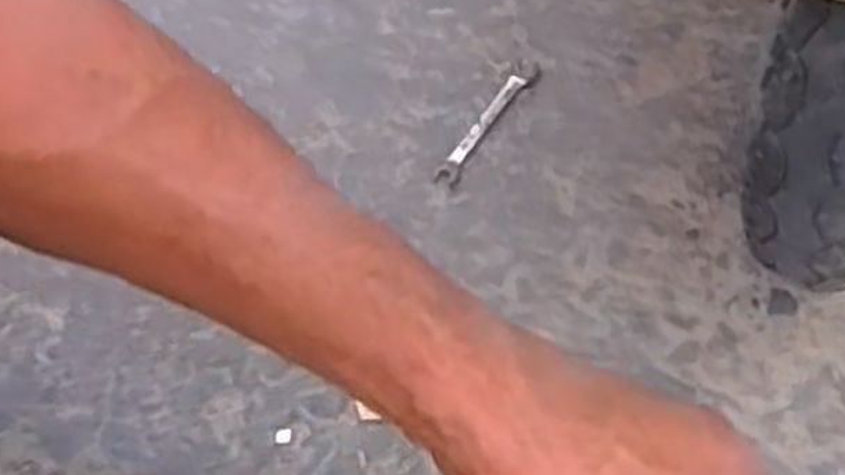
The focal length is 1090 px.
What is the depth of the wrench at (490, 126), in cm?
76.1
